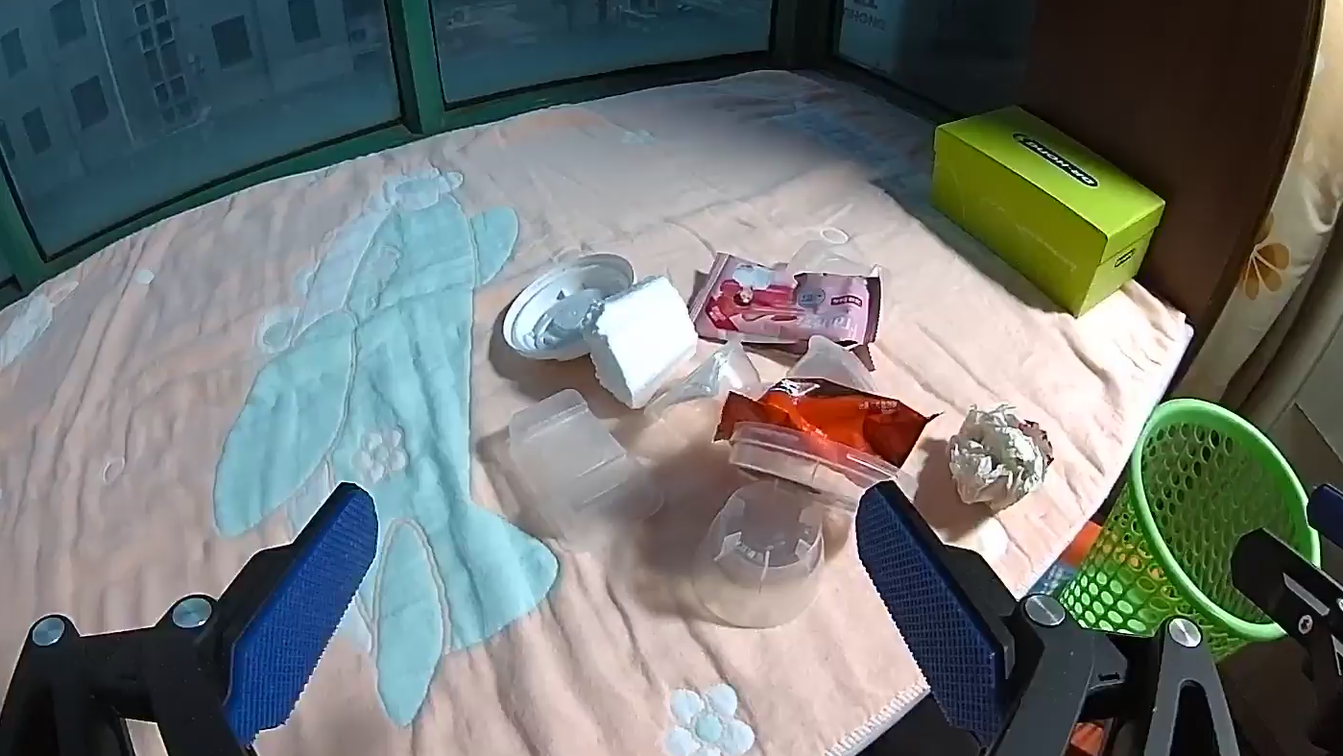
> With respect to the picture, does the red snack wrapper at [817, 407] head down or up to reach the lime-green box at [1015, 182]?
up
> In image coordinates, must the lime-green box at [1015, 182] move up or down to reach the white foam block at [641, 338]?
down
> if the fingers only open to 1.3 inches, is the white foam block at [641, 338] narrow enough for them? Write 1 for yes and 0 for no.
0
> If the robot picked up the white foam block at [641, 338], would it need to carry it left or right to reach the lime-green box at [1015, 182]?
right
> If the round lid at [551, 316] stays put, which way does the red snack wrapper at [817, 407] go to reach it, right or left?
left
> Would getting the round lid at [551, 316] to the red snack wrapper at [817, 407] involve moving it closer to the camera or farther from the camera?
closer
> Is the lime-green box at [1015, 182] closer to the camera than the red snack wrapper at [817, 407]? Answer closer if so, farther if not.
farther
